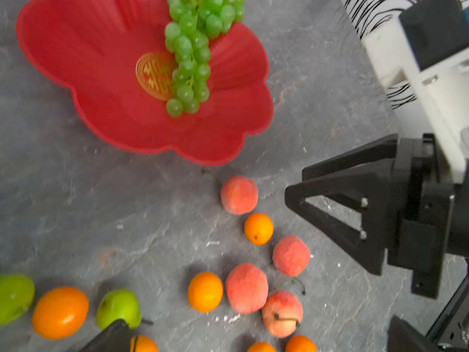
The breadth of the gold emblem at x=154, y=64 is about 4 centimetres.
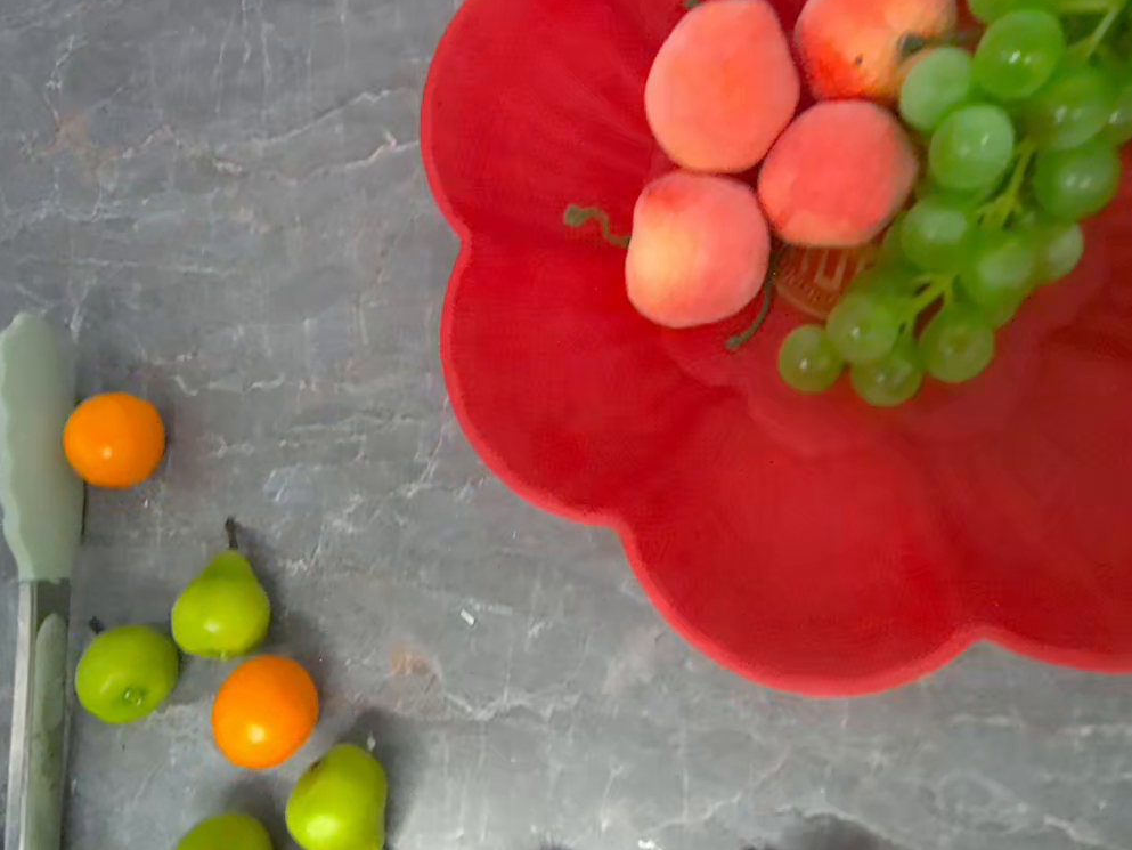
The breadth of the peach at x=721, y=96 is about 4 centimetres.
